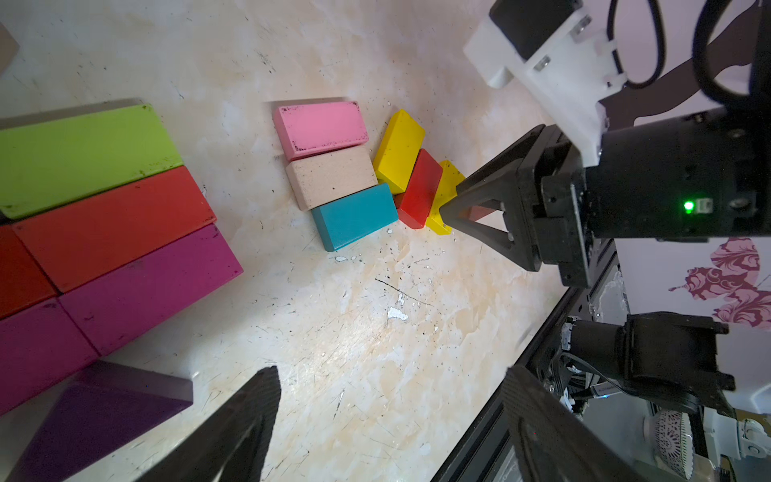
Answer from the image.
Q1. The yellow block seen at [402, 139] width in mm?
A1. 33 millimetres

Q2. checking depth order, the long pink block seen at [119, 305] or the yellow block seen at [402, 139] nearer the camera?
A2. the long pink block

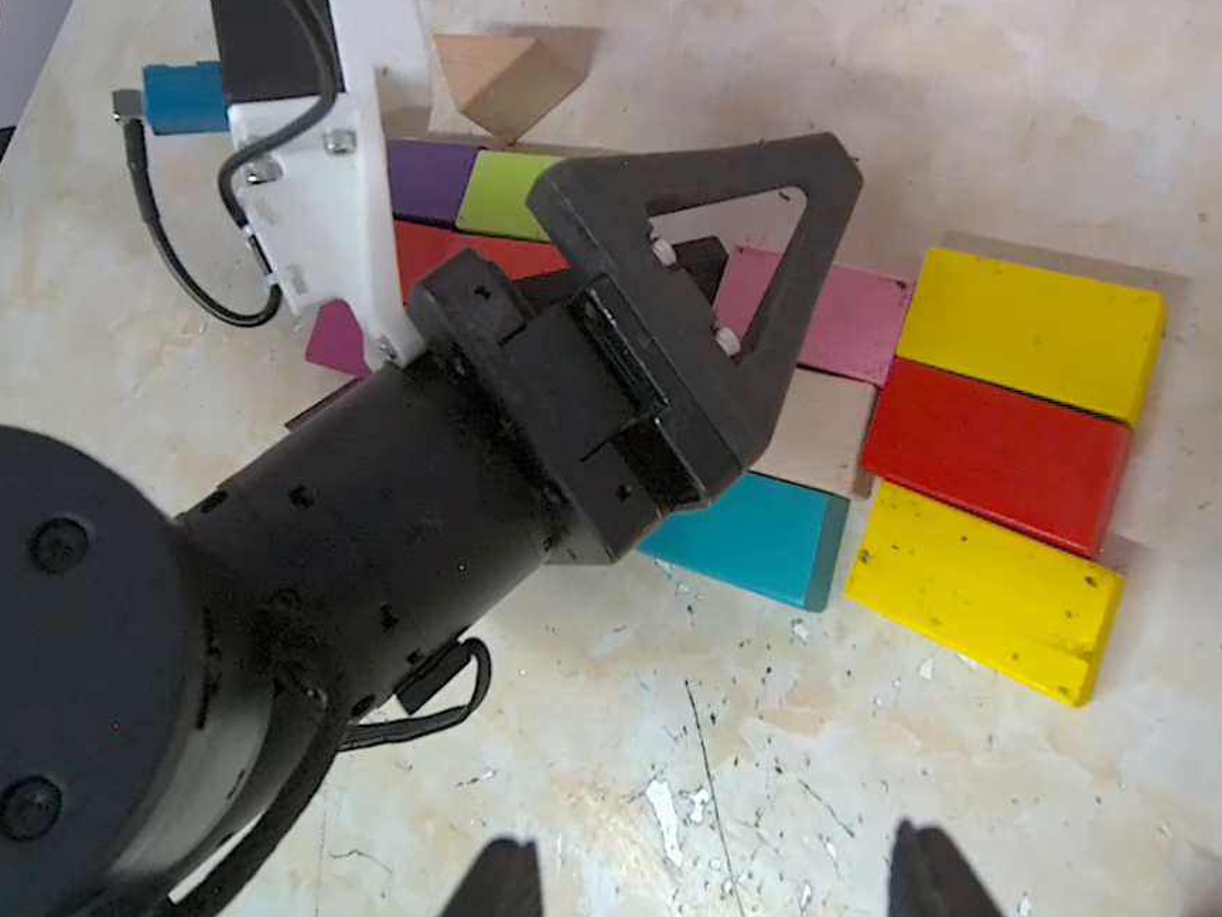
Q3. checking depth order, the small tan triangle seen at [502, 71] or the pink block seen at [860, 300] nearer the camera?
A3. the pink block

